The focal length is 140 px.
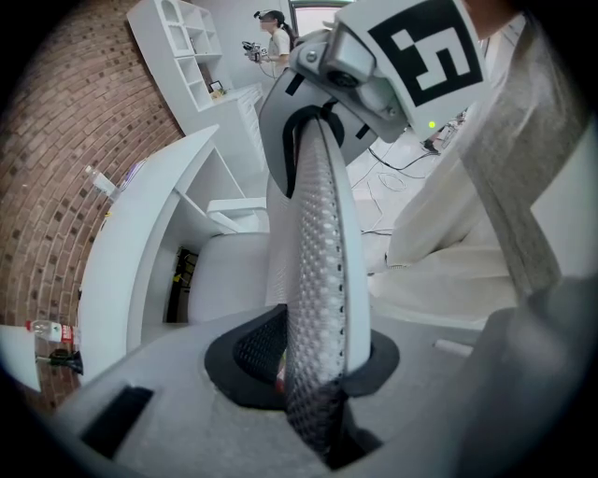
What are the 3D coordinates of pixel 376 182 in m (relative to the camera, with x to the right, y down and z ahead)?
(0.722, -0.495, 1.157)

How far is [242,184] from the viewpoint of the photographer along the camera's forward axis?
4.481 ft

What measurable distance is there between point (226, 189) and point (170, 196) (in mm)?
479

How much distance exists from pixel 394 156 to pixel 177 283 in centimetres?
248.1

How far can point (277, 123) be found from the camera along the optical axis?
9.4cm

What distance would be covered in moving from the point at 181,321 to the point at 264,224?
3.305 feet

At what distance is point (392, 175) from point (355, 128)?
58.22 inches

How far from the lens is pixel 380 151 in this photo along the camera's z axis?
1.37 m

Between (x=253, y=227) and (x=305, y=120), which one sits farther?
(x=253, y=227)

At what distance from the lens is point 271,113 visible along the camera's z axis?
0.285ft

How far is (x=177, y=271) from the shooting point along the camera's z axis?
89.9 centimetres

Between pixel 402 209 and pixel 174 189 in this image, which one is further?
pixel 402 209

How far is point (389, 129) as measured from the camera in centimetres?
9.1

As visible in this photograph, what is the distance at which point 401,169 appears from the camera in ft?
3.95

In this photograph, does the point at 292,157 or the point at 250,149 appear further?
the point at 250,149

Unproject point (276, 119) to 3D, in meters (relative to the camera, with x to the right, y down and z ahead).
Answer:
(-0.017, -0.091, 0.091)

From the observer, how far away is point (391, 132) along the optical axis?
0.09m
